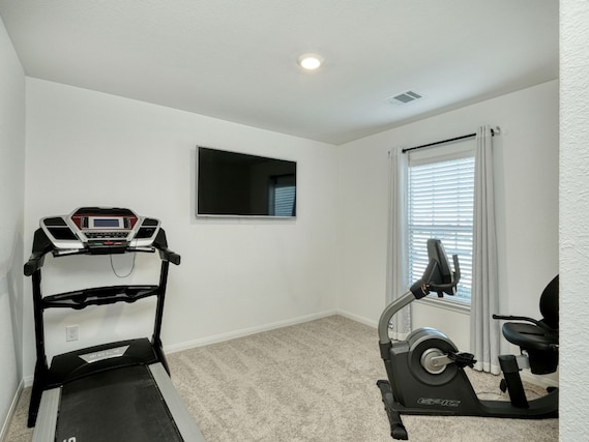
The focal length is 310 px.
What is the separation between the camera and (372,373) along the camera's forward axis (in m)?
2.68

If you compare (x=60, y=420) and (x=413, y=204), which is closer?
(x=60, y=420)

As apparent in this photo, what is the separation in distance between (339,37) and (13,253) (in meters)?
2.59

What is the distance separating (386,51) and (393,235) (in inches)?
78.9

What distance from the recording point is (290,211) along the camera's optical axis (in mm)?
3969

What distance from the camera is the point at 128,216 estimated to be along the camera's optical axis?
2.38m

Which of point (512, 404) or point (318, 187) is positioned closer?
point (512, 404)

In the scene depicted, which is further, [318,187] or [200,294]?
[318,187]

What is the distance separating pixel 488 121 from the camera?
280cm

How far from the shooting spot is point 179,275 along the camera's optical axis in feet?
10.4

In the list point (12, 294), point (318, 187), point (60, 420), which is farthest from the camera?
point (318, 187)

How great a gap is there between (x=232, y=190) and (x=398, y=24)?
226 centimetres

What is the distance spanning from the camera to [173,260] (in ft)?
7.73

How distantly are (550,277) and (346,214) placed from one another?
2383mm

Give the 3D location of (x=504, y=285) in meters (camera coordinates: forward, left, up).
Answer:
(2.66, -1.83, -0.56)

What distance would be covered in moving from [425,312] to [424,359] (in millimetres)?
1353

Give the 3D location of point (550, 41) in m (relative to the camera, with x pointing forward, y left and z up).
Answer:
(1.87, -1.58, 1.10)

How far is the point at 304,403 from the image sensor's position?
89.2 inches

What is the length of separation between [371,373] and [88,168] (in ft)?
9.85

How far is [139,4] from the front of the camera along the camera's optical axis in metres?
1.66

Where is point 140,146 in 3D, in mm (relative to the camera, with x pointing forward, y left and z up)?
(2966, 1437, 696)

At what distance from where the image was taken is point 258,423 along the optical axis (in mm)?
2042

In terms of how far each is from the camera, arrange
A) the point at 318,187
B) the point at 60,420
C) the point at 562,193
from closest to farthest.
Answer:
1. the point at 562,193
2. the point at 60,420
3. the point at 318,187
